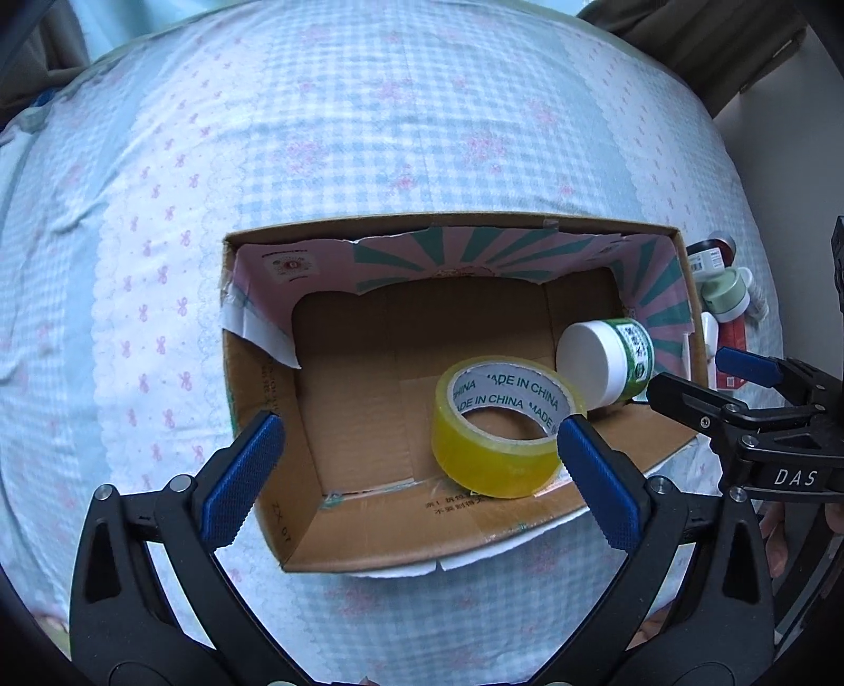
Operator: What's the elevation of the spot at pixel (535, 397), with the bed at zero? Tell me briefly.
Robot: Its height is 2.9 centimetres.
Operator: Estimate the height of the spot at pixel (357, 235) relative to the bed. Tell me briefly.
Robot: Its height is 8.3 centimetres.
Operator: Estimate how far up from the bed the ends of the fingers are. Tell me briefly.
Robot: The drop is 9.8 centimetres.
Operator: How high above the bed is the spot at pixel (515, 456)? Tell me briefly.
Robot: It's 8.3 centimetres up.
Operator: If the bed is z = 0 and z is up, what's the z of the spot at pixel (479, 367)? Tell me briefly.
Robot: Its height is 2.4 centimetres.
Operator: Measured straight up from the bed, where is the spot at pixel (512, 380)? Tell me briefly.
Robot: It's 2.2 centimetres up.
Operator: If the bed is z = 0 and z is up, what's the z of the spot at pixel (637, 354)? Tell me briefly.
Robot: It's 6.2 centimetres up.
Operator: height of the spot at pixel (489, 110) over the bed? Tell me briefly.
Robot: It's 0.0 centimetres up.
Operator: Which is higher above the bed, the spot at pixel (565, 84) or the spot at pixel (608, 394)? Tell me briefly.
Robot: It's the spot at pixel (608, 394).
